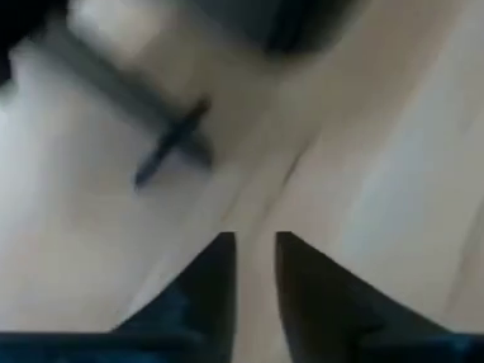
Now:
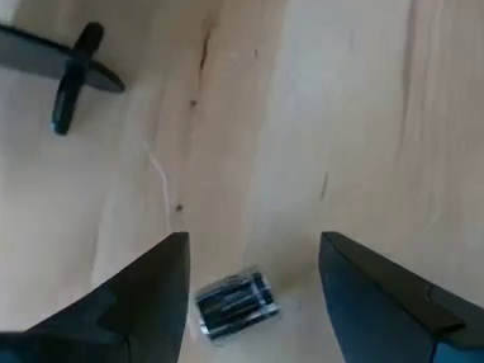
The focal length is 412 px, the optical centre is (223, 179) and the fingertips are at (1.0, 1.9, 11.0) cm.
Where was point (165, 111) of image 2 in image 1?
[240, 204]
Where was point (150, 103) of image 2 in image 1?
[229, 190]
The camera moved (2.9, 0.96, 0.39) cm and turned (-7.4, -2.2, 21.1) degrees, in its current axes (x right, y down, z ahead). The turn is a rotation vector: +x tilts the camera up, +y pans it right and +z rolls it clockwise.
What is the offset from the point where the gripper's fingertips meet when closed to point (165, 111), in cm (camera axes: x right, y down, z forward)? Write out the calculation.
Match in image 1: (240, 204)
Lens distortion: small
With the camera's turn undone = (240, 204) rotated by (7.4, 2.2, -21.1) degrees = (254, 141)
Disparity in x = 254 - 165 = 89 px
Pixels from centre = 254 - 223 = 31 px
Depth = (focal length · move right - pixels from centre · move ahead) / disparity = (412 · 2.9 - 31 · 0.39) / 89 = (1194.8 - 12.09) / 89 = 1182.71 / 89 = 13.3 cm
Right of the camera = (x - centre x) · depth / focal length = (165 - 223) · 13.3 / 412 = -1.9 cm
Down from the camera = (y - centre y) · depth / focal length = (111 - 179) · 13.3 / 412 = -2.2 cm
From the fingertips = (right, down, depth) - fingertips = (-1.9, -2.2, 13.3) - (1.0, 1.9, 11.0) = (-2.9, -4.1, 2.3) cm
Between the fingers? no
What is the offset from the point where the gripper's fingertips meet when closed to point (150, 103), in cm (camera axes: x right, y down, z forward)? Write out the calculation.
Match in image 1: (229, 190)
Lens distortion: small
With the camera's turn undone = (229, 190) rotated by (7.4, 2.2, -21.1) degrees = (238, 132)
Disparity in x = 238 - 150 = 88 px
Pixels from centre = 238 - 223 = 15 px
Depth = (focal length · move right - pixels from centre · move ahead) / disparity = (412 · 2.9 - 15 · 0.39) / 88 = (1194.8 - 5.85) / 88 = 1188.95 / 88 = 13.5 cm
Right of the camera = (x - centre x) · depth / focal length = (150 - 223) · 13.5 / 412 = -2.4 cm
Down from the camera = (y - centre y) · depth / focal length = (103 - 179) · 13.5 / 412 = -2.5 cm
From the fingertips = (right, down, depth) - fingertips = (-2.4, -2.5, 13.5) - (1.0, 1.9, 11.0) = (-3.4, -4.4, 2.5) cm
Between the fingers? no
